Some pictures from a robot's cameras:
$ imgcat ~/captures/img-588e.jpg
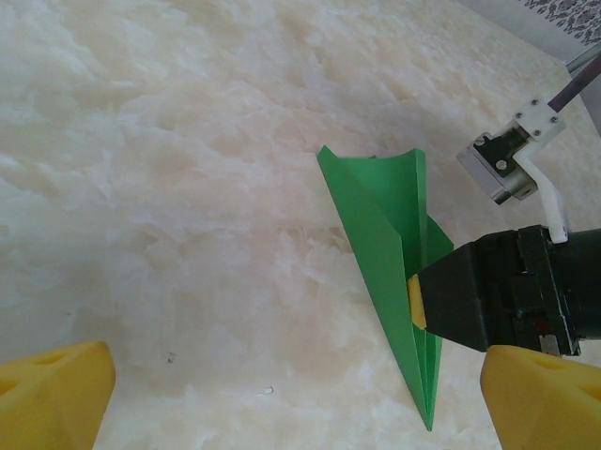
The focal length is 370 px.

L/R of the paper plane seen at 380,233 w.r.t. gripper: right
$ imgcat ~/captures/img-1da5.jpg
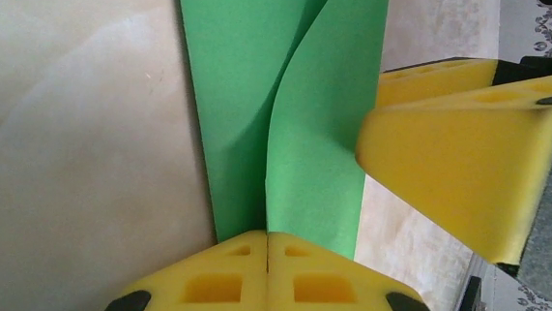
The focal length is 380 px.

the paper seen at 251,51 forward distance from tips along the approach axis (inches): 0.7
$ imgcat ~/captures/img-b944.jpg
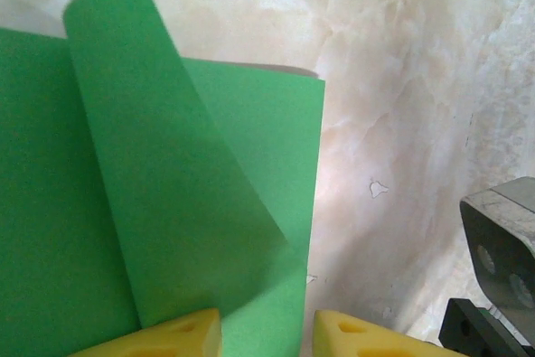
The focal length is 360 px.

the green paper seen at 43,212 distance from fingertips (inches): 2.4
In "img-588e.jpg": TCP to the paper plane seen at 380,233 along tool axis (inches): 6.1
